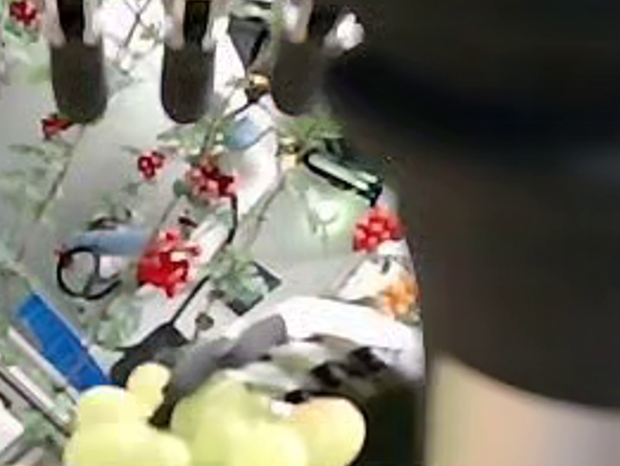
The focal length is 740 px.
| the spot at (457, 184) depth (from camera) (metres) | 0.072 |
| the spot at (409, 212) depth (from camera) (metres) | 0.081 |
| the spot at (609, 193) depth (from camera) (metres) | 0.068 |
